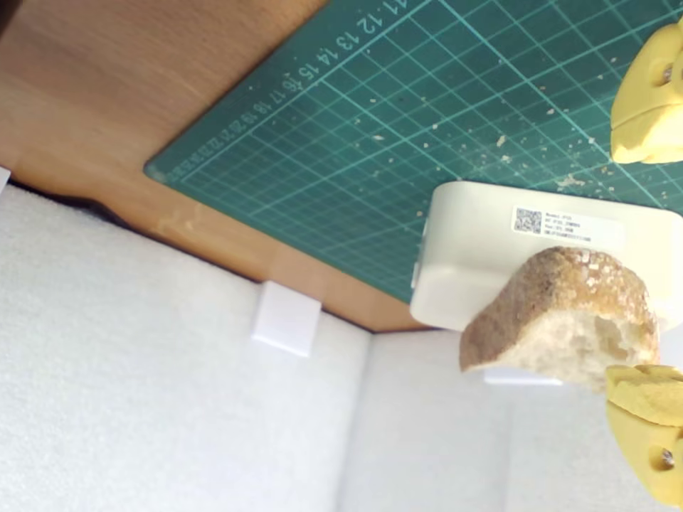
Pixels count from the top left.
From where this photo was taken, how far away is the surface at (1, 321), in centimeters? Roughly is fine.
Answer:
43 cm.
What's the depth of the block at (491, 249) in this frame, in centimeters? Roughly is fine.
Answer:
About 29 cm.
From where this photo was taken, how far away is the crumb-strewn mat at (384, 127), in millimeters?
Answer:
Around 281 mm.
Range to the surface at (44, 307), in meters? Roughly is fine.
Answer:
About 0.45 m.
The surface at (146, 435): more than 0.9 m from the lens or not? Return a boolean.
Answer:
False
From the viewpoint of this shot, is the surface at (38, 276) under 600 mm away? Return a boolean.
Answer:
True
